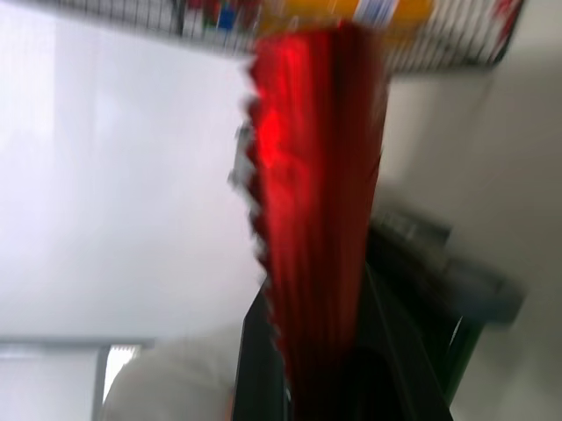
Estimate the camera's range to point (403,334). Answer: 6.5 cm.
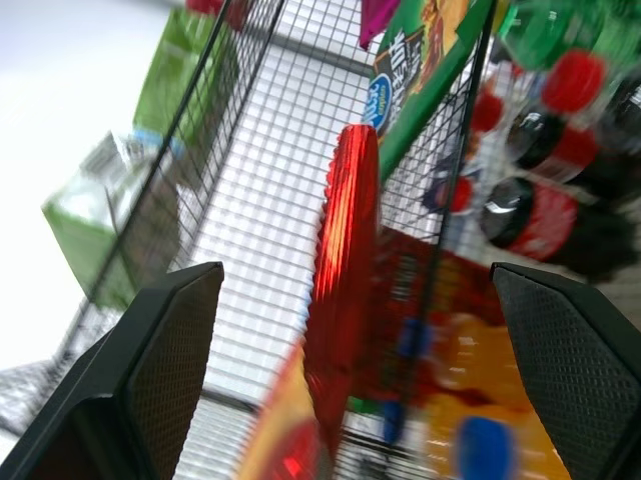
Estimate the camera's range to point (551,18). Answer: 31.2 cm.
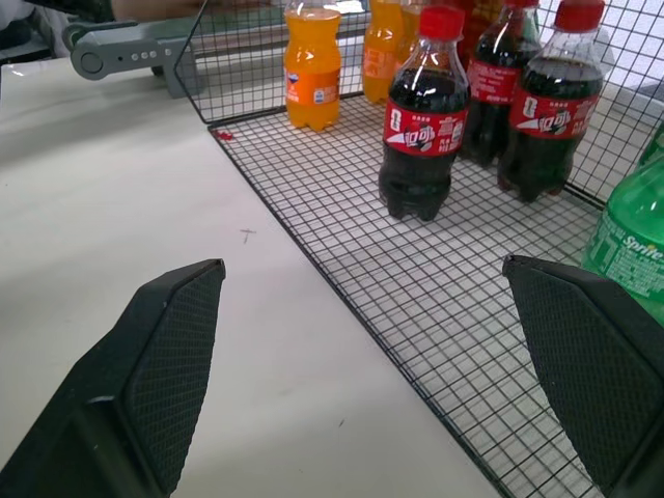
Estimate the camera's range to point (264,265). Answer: 30.5 cm.
